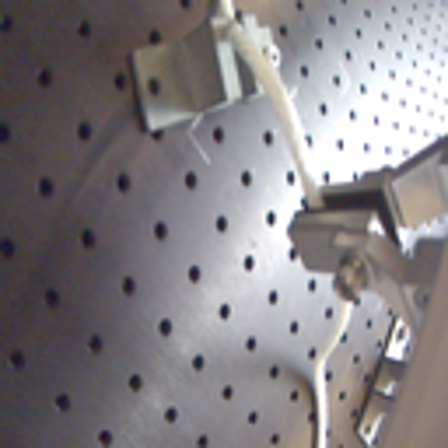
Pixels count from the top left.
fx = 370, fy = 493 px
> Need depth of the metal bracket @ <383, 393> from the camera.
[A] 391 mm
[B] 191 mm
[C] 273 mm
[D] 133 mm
C
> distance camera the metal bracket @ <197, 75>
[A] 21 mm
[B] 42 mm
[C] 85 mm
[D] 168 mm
D
